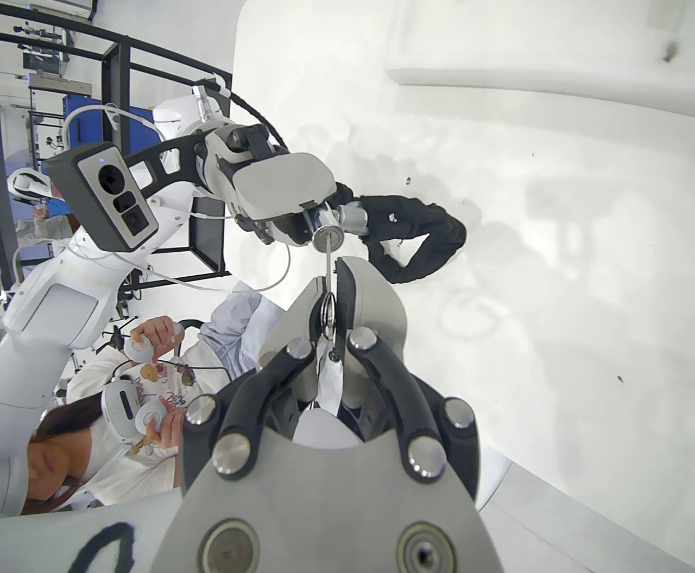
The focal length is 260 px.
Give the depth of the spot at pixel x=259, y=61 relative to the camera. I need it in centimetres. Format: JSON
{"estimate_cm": 49.2}
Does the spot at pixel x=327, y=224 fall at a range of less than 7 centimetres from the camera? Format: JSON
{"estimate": false}
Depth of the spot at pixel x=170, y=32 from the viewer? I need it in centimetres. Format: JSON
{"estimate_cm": 213.7}
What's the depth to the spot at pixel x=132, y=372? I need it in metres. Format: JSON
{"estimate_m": 0.678}
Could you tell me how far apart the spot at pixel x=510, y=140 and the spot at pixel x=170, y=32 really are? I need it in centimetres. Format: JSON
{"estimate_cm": 324.3}
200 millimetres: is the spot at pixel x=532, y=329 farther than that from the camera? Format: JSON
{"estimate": true}
